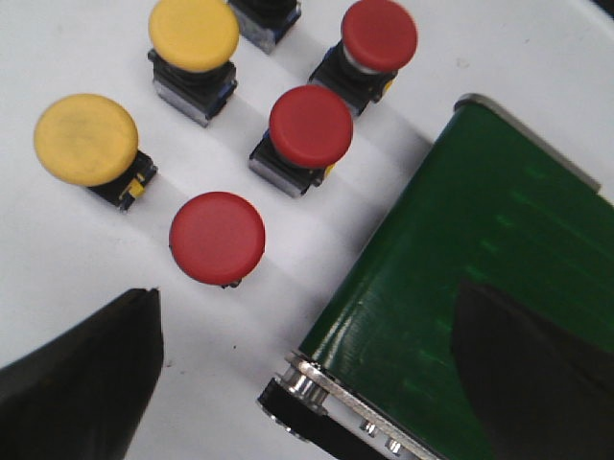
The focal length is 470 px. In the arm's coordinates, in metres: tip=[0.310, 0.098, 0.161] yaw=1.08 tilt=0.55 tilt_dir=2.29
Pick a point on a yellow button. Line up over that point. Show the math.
Yellow button: at (86, 136)
Going straight down, the gripper lands at: (239, 309)
Gap right in the picture: about -0.071 m
Gap up in the picture: about 0.070 m
Picture right, in the arm's axes = (cos(yaw), sin(yaw)) = (cos(1.08), sin(1.08)) = (0.471, 0.882)
Picture up, in the arm's axes = (-sin(yaw), cos(yaw)) = (-0.882, 0.471)
Move = gap right * picture right + gap up * picture up = -0.071 * (0.471, 0.882) + 0.070 * (-0.882, 0.471) = (-0.095, -0.030) m
New position = tip + move = (0.310, 0.098) + (-0.095, -0.030) = (0.215, 0.068) m
Length of the move = sqrt((-0.095)^2 + (-0.030)^2) = 0.100 m
Lined up before moving (within 0.02 m)? 0.100 >= 0.02, so no
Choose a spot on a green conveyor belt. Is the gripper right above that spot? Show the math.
Green conveyor belt: at (491, 213)
Going straight down, the gripper lands at: (239, 309)
Gap right in the picture: about 0.110 m
Gap up in the picture: about 0.052 m
Picture right, in the arm's axes = (cos(yaw), sin(yaw)) = (cos(1.08), sin(1.08)) = (0.471, 0.882)
Picture up, in the arm's axes = (-sin(yaw), cos(yaw)) = (-0.882, 0.471)
Move = gap right * picture right + gap up * picture up = 0.110 * (0.471, 0.882) + 0.052 * (-0.882, 0.471) = (0.006, 0.122) m
New position = tip + move = (0.310, 0.098) + (0.006, 0.122) = (0.316, 0.220) m
Length of the move = sqrt(0.006^2 + 0.122^2) = 0.122 m
Lined up (within 0.02 m)? 0.122 >= 0.02, so no
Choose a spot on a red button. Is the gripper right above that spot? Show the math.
Red button: at (216, 239)
Going straight down, the gripper lands at: (239, 309)
Gap right in the picture: about -0.019 m
Gap up in the picture: about 0.032 m
Picture right, in the arm's axes = (cos(yaw), sin(yaw)) = (cos(1.08), sin(1.08)) = (0.471, 0.882)
Picture up, in the arm's axes = (-sin(yaw), cos(yaw)) = (-0.882, 0.471)
Move = gap right * picture right + gap up * picture up = -0.019 * (0.471, 0.882) + 0.032 * (-0.882, 0.471) = (-0.037, -0.002) m
New position = tip + move = (0.310, 0.098) + (-0.037, -0.002) = (0.273, 0.096) m
Length of the move = sqrt((-0.037)^2 + (-0.002)^2) = 0.037 m
Lined up (within 0.02 m)? 0.037 >= 0.02, so no
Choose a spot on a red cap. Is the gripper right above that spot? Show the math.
Red cap: at (378, 29)
Going straight down, the gripper lands at: (239, 309)
Gap right in the picture: about 0.050 m
Gap up in the picture: about 0.136 m
Picture right, in the arm's axes = (cos(yaw), sin(yaw)) = (cos(1.08), sin(1.08)) = (0.471, 0.882)
Picture up, in the arm's axes = (-sin(yaw), cos(yaw)) = (-0.882, 0.471)
Move = gap right * picture right + gap up * picture up = 0.050 * (0.471, 0.882) + 0.136 * (-0.882, 0.471) = (-0.096, 0.108) m
New position = tip + move = (0.310, 0.098) + (-0.096, 0.108) = (0.214, 0.206) m
Length of the move = sqrt((-0.096)^2 + 0.108^2) = 0.144 m
Lined up (within 0.02 m)? 0.144 >= 0.02, so no
